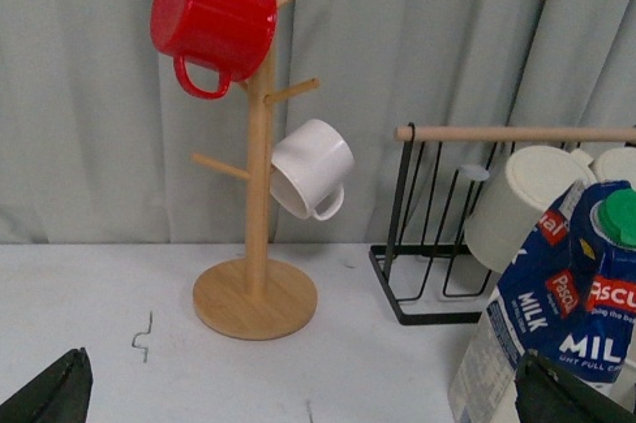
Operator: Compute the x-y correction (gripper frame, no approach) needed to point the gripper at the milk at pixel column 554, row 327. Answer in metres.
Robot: right 0.176, down 0.128
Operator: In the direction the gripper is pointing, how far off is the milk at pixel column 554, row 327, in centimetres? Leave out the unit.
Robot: 16.5
